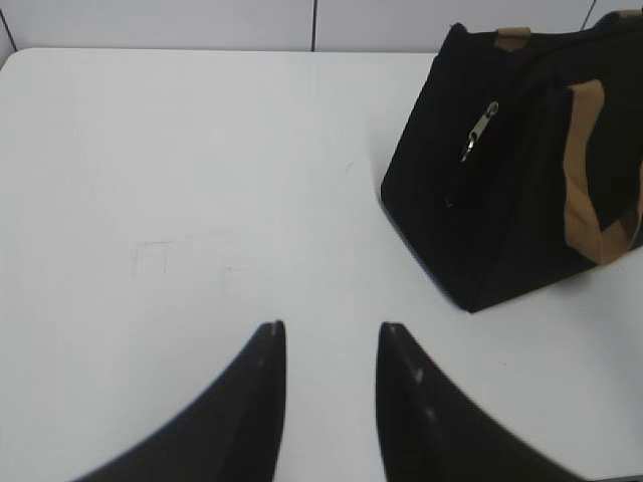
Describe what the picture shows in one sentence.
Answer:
A black fabric item with tan trim sits at the upper right of a mostly empty white surface, with two dark gripper fingers reaching in from the bottom.
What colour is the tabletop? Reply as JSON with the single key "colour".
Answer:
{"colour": "white"}
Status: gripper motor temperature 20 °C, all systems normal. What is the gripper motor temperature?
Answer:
20 °C
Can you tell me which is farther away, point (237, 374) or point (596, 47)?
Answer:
point (596, 47)
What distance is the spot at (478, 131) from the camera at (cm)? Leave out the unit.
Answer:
35
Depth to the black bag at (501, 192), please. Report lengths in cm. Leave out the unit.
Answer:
35
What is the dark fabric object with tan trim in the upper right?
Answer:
It looks like a black fabric bag or pouch with tan trim.
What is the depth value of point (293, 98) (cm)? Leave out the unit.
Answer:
63
